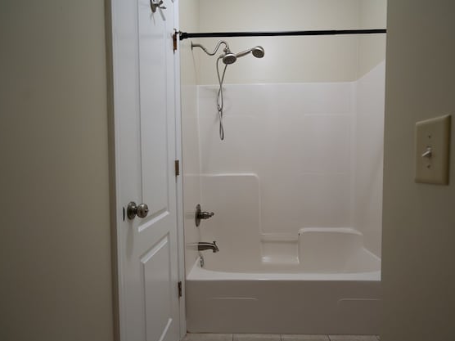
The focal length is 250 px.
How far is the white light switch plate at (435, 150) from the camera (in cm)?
41.8
